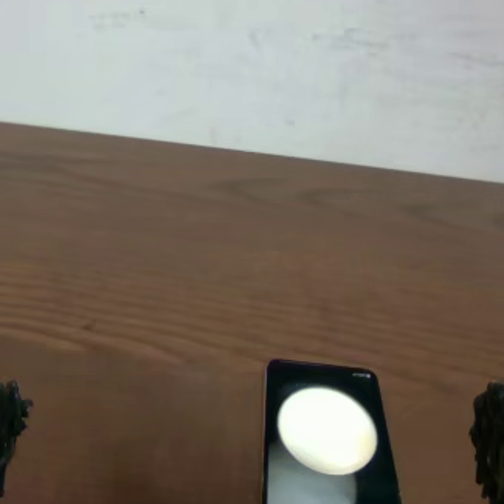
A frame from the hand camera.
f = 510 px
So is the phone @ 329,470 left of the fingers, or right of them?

right

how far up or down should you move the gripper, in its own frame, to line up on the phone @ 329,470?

down by 14.8 cm

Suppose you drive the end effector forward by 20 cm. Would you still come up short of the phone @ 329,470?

no

